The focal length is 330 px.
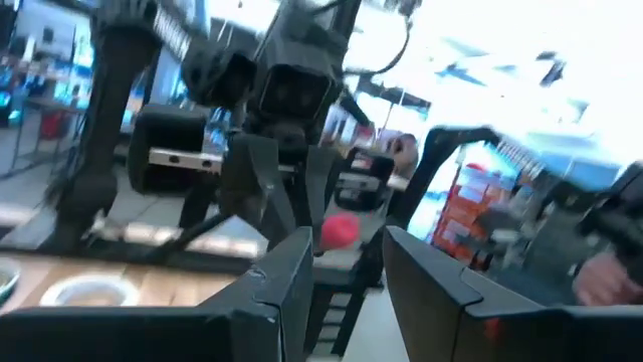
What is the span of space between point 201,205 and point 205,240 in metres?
0.439

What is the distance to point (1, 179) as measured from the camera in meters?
2.768

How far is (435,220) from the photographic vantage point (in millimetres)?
3981

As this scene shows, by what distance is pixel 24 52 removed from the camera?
372.9 centimetres

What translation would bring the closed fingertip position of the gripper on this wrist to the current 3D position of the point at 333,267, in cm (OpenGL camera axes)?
(1.1, -18.2, -67.2)

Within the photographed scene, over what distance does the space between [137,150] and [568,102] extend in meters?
5.402

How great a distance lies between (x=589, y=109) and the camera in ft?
13.961

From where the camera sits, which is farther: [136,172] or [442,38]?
[442,38]

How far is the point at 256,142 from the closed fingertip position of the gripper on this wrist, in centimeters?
11.8

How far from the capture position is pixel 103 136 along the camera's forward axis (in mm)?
514

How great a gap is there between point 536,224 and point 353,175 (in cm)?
319.5

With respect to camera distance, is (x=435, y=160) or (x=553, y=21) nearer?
(x=435, y=160)

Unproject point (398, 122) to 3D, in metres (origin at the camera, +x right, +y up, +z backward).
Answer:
(1.111, 0.929, -4.886)

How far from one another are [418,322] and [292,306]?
0.110ft

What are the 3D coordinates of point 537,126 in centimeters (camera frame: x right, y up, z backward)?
(297.3, 81.0, -451.2)

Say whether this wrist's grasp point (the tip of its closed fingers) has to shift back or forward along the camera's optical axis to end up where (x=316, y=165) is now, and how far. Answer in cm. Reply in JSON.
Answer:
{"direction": "forward", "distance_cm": 10.9}

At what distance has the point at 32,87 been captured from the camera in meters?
3.631

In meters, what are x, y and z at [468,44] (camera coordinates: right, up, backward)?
(1.830, 1.766, -4.097)

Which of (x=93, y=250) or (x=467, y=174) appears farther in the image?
(x=467, y=174)

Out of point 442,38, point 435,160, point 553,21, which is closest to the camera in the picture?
point 435,160

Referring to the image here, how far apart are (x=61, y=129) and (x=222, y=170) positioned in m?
4.432

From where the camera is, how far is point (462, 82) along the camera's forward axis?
4629 millimetres

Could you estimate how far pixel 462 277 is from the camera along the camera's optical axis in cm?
6.8

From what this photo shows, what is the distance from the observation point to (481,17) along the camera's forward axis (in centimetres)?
369.2

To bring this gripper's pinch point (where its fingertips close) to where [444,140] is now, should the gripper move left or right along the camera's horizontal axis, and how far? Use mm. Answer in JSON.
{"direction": "right", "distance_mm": 246}

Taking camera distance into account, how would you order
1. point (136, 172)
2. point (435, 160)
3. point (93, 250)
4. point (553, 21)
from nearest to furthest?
point (136, 172)
point (93, 250)
point (435, 160)
point (553, 21)

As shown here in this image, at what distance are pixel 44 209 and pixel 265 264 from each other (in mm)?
743
